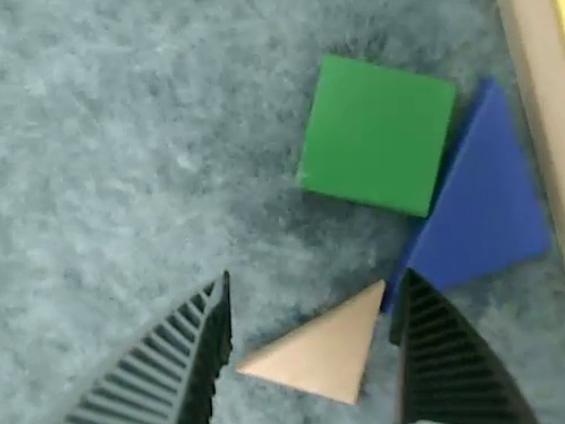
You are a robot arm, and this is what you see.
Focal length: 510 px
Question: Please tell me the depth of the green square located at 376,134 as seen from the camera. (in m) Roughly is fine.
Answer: 0.13m

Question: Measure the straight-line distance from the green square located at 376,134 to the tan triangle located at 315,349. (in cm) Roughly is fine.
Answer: 6cm

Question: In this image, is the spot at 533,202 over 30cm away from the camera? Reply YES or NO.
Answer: NO

